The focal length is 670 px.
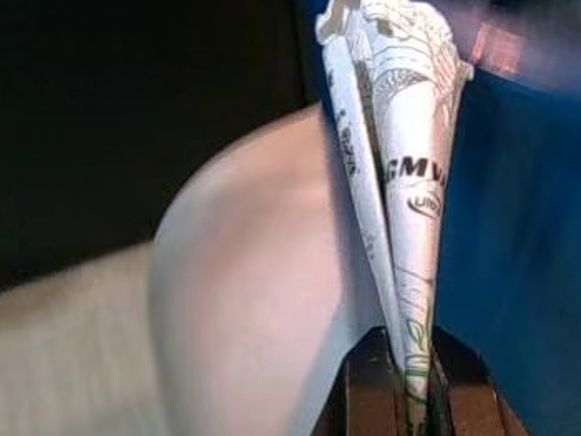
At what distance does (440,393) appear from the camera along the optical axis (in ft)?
0.262

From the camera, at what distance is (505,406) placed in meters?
0.078

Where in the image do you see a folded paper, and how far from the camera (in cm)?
(397,103), 11.1 cm

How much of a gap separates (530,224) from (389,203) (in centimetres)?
5.4

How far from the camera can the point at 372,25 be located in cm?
11.8

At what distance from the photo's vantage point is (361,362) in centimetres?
8.7

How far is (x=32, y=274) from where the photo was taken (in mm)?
963

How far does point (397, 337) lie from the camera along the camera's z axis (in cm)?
8.9

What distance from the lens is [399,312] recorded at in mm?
91

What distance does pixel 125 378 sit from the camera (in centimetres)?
86.3

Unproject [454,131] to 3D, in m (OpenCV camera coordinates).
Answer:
(0.028, -0.015, 0.113)

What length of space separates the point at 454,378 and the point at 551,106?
0.052 meters

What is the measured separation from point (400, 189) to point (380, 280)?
1.6cm

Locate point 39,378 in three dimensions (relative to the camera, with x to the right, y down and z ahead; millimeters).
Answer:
(-316, 204, 867)
